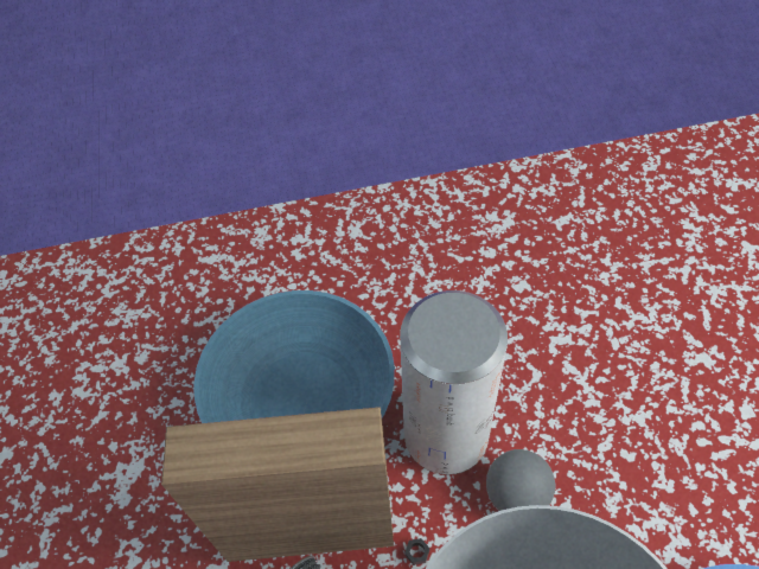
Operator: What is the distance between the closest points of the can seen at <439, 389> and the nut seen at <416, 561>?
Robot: 4.1 centimetres.
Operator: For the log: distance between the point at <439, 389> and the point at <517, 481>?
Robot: 9.6 centimetres.
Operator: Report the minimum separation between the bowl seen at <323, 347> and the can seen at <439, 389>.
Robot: 0.9 centimetres.
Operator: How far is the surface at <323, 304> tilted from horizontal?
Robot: 67 deg.
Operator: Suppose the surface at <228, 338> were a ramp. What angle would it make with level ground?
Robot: 65 deg.
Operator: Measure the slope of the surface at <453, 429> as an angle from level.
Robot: 90 deg.
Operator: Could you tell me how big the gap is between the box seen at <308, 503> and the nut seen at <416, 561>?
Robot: 0.8 centimetres.
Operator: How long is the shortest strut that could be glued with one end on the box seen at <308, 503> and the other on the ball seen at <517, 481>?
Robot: 5.7 centimetres.
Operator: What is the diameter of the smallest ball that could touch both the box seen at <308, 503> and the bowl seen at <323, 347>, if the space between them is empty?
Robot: 1.0 centimetres.
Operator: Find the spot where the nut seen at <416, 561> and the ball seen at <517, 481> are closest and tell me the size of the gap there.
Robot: 4.5 centimetres.
